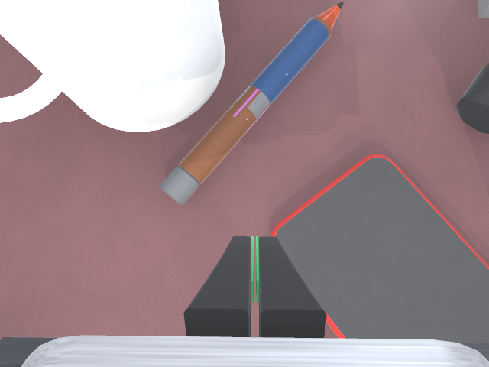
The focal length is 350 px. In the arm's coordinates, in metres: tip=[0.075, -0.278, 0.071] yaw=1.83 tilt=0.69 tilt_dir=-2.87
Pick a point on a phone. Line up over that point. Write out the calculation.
Phone: at (386, 260)
Spot straight below the gripper: (255, 253)
Gap right in the picture ≈ 0.056 m
Gap up in the picture ≈ -0.002 m
Picture right, in the arm's axes = (cos(yaw), sin(yaw)) = (cos(1.83), sin(1.83)) = (-0.256, 0.967)
Picture up, in the arm's axes = (-sin(yaw), cos(yaw)) = (-0.967, -0.256)
Move = gap right * picture right + gap up * picture up = 0.056 * (-0.256, 0.967) + (-0.002) * (-0.967, -0.256) = (-0.012, 0.055) m
Goal = tip + move = (0.075, -0.278) + (-0.012, 0.055) = (0.063, -0.223) m
Length of the move = sqrt((-0.012)^2 + 0.055^2) = 0.056 m
Lined up already (within 0.02 m)? 0.056 >= 0.02, so no
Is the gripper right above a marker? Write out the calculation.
Marker: at (249, 107)
Spot straight below the gripper: (255, 253)
Gap right in the picture ≈ -0.003 m
Gap up in the picture ≈ 0.066 m
Picture right, in the arm's axes = (cos(yaw), sin(yaw)) = (cos(1.83), sin(1.83)) = (-0.256, 0.967)
Picture up, in the arm's axes = (-sin(yaw), cos(yaw)) = (-0.967, -0.256)
Move = gap right * picture right + gap up * picture up = -0.003 * (-0.256, 0.967) + 0.066 * (-0.967, -0.256) = (-0.063, -0.020) m
Goal = tip + move = (0.075, -0.278) + (-0.063, -0.020) = (0.012, -0.298) m
Length of the move = sqrt((-0.063)^2 + (-0.020)^2) = 0.066 m
Lined up (within 0.02 m)? 0.066 >= 0.02, so no
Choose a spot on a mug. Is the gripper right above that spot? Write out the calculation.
Mug: at (117, 58)
Spot straight below the gripper: (255, 253)
Gap right in the picture ≈ -0.047 m
Gap up in the picture ≈ 0.062 m
Picture right, in the arm's axes = (cos(yaw), sin(yaw)) = (cos(1.83), sin(1.83)) = (-0.256, 0.967)
Picture up, in the arm's axes = (-sin(yaw), cos(yaw)) = (-0.967, -0.256)
Move = gap right * picture right + gap up * picture up = -0.047 * (-0.256, 0.967) + 0.062 * (-0.967, -0.256) = (-0.048, -0.061) m
Goal = tip + move = (0.075, -0.278) + (-0.048, -0.061) = (0.027, -0.339) m
Length of the move = sqrt((-0.048)^2 + (-0.061)^2) = 0.078 m
Lined up (within 0.02 m)? 0.078 >= 0.02, so no
